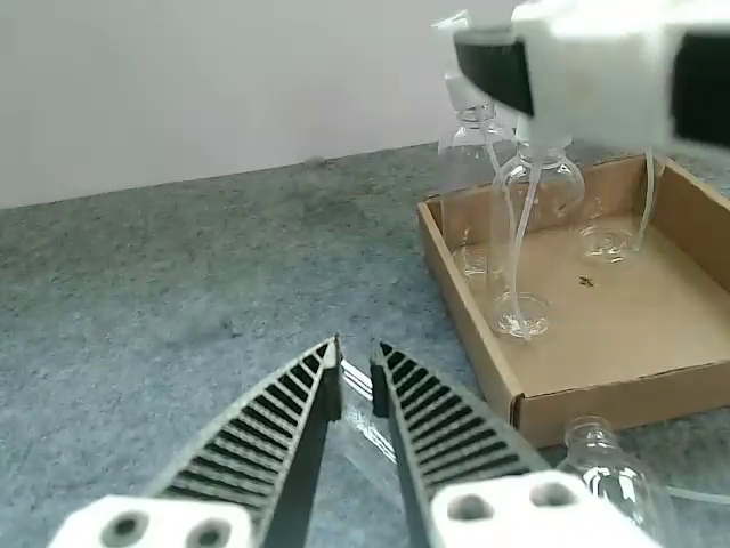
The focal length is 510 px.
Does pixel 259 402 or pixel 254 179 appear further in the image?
pixel 254 179

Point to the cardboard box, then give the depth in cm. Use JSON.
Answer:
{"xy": [593, 389], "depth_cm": 20.0}

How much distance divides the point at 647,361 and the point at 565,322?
4.3 centimetres

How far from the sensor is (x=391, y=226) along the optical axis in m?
0.368

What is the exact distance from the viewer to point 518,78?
0.147 m

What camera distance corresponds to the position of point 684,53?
0.104m

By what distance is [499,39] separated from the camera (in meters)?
0.148

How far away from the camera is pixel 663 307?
10.85 inches

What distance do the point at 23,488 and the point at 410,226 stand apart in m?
0.267

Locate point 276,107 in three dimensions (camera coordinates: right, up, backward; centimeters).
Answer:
(-7.4, 14.0, -43.3)

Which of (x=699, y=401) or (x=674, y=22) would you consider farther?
(x=699, y=401)

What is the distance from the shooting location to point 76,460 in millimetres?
254

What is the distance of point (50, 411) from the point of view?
280 mm

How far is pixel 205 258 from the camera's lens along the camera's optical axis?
369mm

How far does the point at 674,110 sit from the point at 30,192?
51.6 centimetres

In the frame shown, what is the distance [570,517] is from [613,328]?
222 millimetres

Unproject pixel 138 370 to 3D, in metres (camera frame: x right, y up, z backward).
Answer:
(-0.129, -0.054, -0.294)

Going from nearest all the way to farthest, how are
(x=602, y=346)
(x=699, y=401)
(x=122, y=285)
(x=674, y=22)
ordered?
(x=674, y=22), (x=699, y=401), (x=602, y=346), (x=122, y=285)

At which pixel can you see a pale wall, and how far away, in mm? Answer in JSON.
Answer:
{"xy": [229, 80], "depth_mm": 418}
